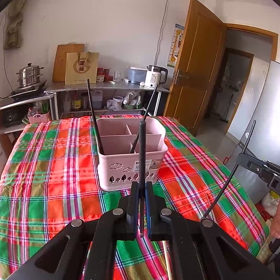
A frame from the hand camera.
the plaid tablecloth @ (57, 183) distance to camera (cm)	27.2
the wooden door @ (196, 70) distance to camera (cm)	132.4
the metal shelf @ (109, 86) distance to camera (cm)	114.6
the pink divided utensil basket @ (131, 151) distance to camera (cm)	27.5
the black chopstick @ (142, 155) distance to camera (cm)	10.4
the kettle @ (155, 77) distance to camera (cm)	117.8
